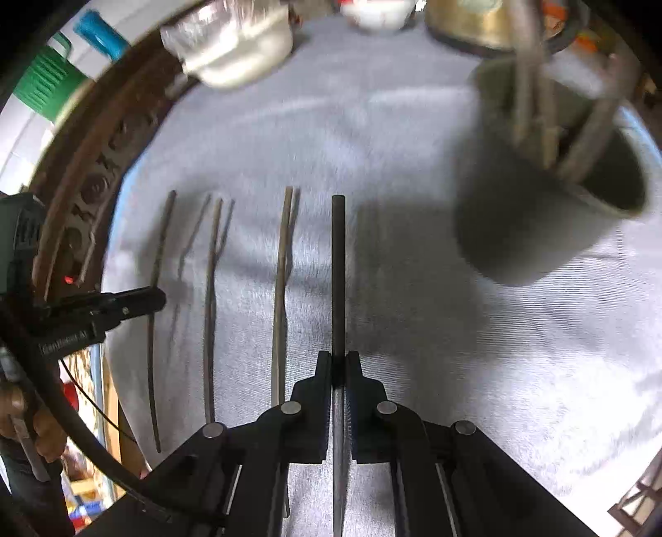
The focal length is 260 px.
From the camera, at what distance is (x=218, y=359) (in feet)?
0.570

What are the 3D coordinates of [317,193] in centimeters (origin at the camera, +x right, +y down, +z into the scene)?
(-1.2, -7.2, 17.7)

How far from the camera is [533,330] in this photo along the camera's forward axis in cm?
11.6

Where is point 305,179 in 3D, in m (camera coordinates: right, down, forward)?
(-0.023, -0.088, 0.184)

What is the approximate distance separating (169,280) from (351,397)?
211 millimetres

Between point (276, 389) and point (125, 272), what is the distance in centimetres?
26.1

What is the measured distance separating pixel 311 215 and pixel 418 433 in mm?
152

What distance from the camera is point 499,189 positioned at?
0.455 feet

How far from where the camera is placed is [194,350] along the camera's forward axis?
0.183 m

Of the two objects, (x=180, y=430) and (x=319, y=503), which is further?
(x=180, y=430)

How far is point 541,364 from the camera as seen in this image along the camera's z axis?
0.360ft

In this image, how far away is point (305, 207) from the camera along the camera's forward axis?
177 millimetres

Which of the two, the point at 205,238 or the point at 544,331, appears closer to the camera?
the point at 544,331

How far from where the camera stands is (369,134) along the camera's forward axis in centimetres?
17.6

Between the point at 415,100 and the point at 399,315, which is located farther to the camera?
the point at 415,100

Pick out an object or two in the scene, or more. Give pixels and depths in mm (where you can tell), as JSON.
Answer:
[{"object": "grey cloth", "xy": [413, 136], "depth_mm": 165}, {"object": "white container", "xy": [235, 45]}, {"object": "dark utensil holder", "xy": [550, 198]}]

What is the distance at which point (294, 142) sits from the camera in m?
0.198

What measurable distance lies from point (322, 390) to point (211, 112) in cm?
38.9
